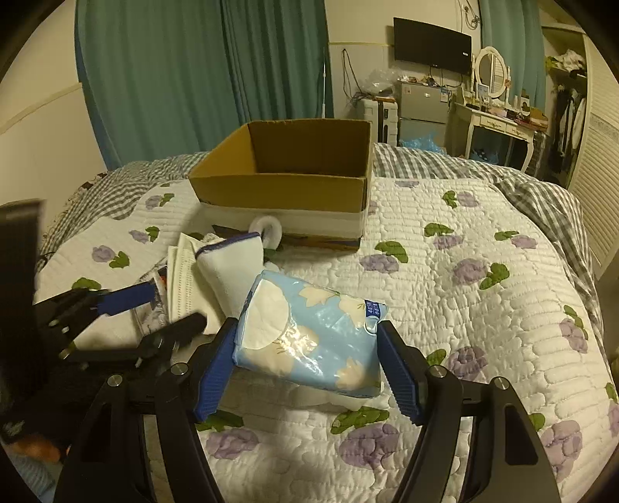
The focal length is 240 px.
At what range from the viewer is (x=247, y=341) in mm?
100

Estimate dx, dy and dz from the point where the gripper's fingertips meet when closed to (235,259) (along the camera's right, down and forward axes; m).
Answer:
(-0.060, -0.037, 0.057)

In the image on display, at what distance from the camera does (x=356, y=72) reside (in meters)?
1.560

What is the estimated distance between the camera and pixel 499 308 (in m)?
0.168

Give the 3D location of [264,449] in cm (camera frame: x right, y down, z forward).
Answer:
(-3.6, 15.7, 14.9)

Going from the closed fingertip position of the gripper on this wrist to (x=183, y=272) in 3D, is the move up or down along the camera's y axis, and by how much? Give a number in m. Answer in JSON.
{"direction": "up", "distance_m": 0.026}

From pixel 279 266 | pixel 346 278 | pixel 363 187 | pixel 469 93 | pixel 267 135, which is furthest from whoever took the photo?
pixel 469 93

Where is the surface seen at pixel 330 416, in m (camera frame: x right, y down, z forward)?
(0.019, 0.136, 0.175)

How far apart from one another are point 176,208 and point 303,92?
2.018 metres

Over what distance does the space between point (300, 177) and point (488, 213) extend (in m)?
0.320

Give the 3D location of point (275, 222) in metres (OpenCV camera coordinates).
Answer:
(-0.038, -0.042, 0.268)

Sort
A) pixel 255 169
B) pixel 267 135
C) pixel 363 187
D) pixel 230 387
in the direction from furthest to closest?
pixel 255 169 → pixel 267 135 → pixel 363 187 → pixel 230 387

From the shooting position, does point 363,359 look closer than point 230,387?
Yes

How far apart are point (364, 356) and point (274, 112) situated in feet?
7.813

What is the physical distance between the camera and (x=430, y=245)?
30.1 centimetres

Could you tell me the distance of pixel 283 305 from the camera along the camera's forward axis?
11.3cm

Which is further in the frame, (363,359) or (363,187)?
(363,187)

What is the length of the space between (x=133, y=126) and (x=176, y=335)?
4.385 ft

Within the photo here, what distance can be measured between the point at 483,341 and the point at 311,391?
6.20 inches

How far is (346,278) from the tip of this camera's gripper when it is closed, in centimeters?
15.1

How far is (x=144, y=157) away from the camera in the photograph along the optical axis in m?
0.990

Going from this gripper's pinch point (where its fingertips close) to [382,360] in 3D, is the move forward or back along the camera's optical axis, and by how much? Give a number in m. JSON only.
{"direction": "back", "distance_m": 0.032}

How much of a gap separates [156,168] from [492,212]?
0.890 m

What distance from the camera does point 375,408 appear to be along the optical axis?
6.61 inches

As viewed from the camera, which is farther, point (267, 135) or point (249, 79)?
point (249, 79)

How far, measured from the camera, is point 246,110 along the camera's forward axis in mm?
1912

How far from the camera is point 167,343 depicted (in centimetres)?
12.0
